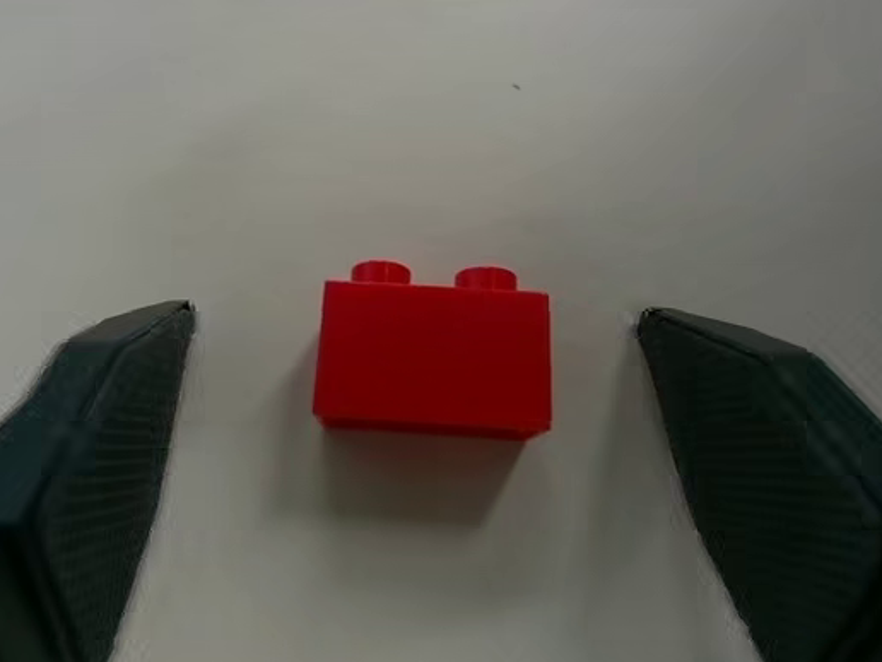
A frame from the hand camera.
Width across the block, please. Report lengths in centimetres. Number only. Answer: 1.9
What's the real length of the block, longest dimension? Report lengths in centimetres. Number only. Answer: 2.9
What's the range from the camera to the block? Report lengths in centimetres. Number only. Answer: 8.4
